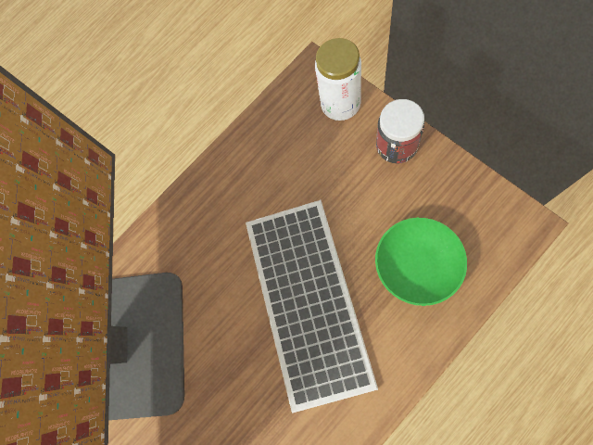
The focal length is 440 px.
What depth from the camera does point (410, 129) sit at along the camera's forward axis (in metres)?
0.64

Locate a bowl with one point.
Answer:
(421,261)

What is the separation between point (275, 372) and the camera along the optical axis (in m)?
0.67

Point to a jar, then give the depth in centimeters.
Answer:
(399, 131), 63.9 centimeters

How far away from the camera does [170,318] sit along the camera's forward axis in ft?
2.30

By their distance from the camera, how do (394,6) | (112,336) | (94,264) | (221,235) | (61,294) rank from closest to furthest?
(61,294) → (94,264) → (112,336) → (221,235) → (394,6)

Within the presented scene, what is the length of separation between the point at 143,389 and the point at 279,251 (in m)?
0.30

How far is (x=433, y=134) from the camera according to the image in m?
0.73

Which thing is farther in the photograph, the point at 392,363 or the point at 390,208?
the point at 390,208

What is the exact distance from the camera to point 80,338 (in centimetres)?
56.6

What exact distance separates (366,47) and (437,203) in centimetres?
121.7

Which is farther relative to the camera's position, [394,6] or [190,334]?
[394,6]

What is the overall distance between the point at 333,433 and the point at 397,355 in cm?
14.5

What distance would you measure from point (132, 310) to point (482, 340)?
111.4 cm

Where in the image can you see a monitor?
[73, 289]

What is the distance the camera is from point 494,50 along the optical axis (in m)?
0.87

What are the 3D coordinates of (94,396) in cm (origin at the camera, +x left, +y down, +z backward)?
(26.8, 23.1, -58.1)

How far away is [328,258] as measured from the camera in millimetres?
684

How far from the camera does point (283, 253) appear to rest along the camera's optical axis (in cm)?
69.6

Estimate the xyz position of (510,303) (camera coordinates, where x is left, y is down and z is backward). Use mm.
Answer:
(-686, 260, -1403)
